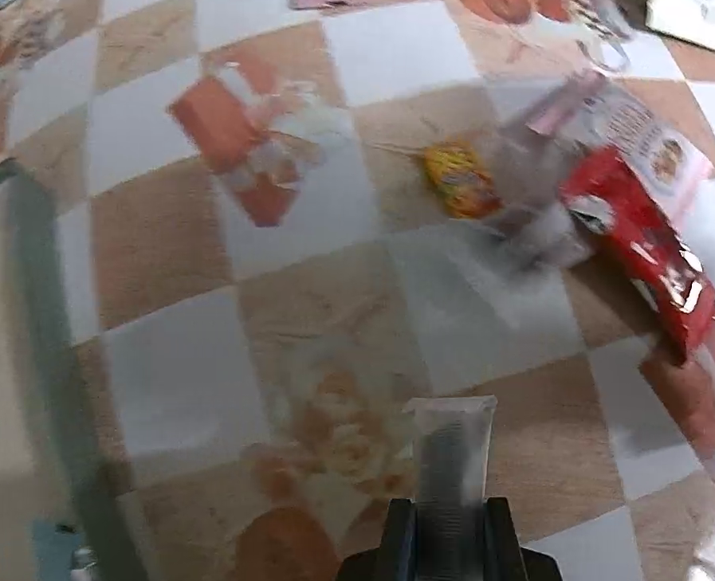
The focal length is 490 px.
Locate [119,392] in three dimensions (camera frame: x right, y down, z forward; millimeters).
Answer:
(-104, 38, 191)

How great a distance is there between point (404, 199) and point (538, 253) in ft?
0.20

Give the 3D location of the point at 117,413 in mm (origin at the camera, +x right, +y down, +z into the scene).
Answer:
(-105, 46, 188)

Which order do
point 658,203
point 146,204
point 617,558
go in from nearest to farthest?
point 617,558 → point 658,203 → point 146,204

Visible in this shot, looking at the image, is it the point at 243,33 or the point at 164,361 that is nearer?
the point at 164,361

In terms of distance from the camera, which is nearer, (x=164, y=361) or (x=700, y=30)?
(x=164, y=361)

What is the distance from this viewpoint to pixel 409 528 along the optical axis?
0.10 m

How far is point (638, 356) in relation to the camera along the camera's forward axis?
185mm

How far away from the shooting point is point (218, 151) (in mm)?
218

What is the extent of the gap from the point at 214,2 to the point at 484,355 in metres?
0.25

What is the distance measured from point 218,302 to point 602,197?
0.535ft

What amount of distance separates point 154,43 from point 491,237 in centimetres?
22.1

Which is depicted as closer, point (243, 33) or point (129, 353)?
point (129, 353)

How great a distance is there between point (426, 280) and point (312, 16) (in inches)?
6.49

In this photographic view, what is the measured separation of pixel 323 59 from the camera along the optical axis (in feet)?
0.76

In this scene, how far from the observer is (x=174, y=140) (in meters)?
0.22

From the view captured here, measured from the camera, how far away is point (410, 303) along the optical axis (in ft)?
0.64

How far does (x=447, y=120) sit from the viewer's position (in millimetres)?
218

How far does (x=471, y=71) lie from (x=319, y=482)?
203 millimetres

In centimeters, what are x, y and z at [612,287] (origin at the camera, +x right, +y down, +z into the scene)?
(11.0, -0.5, 19.4)

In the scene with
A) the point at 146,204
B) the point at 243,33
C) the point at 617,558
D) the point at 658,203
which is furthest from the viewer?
the point at 243,33

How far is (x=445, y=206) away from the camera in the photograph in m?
0.21

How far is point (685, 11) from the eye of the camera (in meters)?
0.22
